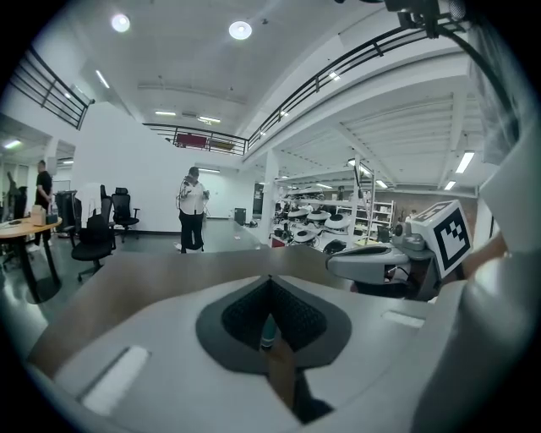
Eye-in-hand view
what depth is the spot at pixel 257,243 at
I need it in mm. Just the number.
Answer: 3182
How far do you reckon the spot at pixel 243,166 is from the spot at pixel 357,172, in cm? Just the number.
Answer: 454.8
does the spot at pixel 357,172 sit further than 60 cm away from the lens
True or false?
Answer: True.
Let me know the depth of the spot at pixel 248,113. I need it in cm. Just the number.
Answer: 523.3
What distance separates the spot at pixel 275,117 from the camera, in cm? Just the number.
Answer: 311.2
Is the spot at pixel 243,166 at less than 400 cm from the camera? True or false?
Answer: False.
